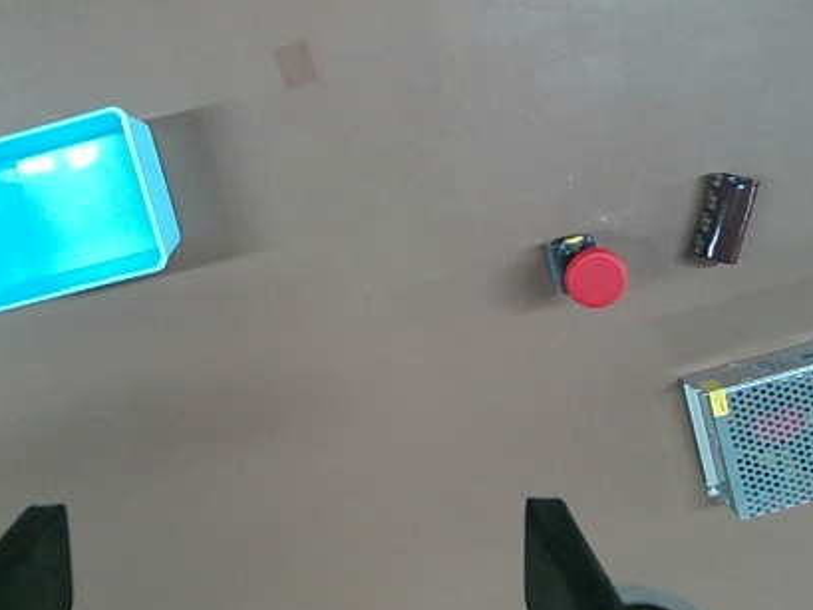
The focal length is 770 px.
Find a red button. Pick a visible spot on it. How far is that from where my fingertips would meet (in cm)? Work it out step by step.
Where the fingertips would meet: pixel (301, 520), depth ≈ 16.4 cm
Red button: pixel (597, 279), depth ≈ 48.8 cm
Ahead = object depth - fingertip depth = 48.8 - 16.4 = 32.4 cm
Right of the fingertips ≈ 16.7 cm
Down from the fingertips ≈ -3.1 cm
Distance = sqrt(ahead^2 + right^2 + down^2) = sqrt(32.4^2 + 16.7^2 + (-3.1)^2) = 36.6 cm
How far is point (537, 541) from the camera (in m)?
0.137
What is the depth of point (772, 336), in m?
0.561
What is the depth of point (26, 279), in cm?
57.0
